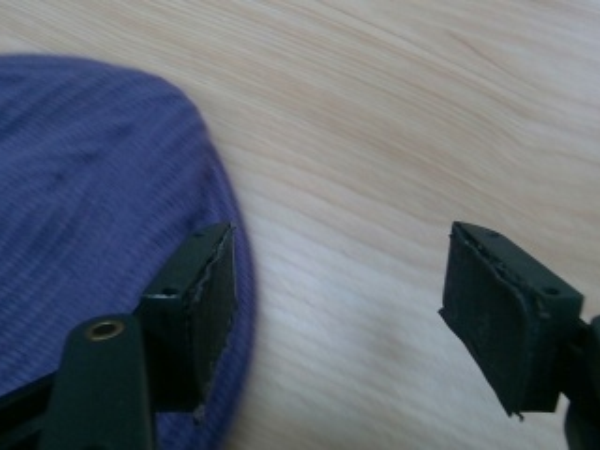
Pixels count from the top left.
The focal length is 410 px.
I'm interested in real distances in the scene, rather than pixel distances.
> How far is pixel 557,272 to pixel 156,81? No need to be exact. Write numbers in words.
Eighteen centimetres.
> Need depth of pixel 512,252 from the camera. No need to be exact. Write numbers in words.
Eight centimetres.
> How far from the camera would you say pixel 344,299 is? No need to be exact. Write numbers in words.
Fourteen centimetres.
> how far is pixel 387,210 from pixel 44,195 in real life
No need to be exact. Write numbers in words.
Thirteen centimetres.
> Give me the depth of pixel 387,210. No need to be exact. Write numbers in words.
Sixteen centimetres.
